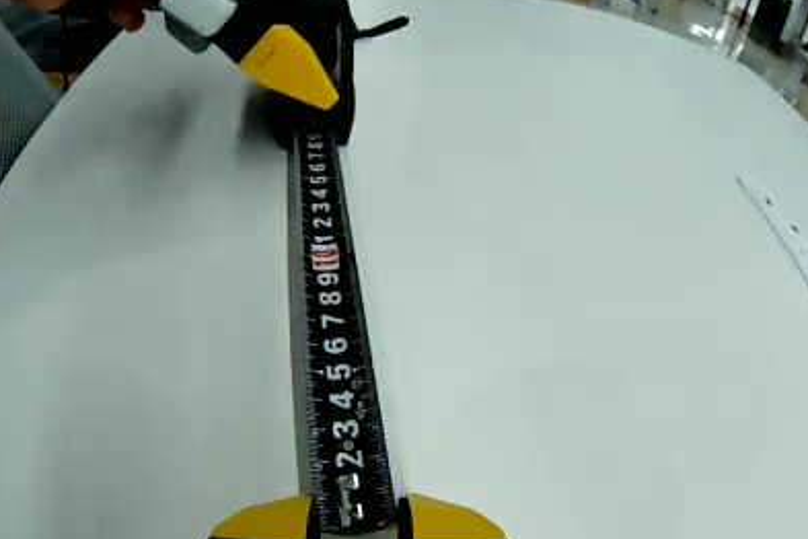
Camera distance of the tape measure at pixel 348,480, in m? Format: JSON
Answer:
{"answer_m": 0.113}
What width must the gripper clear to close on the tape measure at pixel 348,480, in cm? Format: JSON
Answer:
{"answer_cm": 2.4}
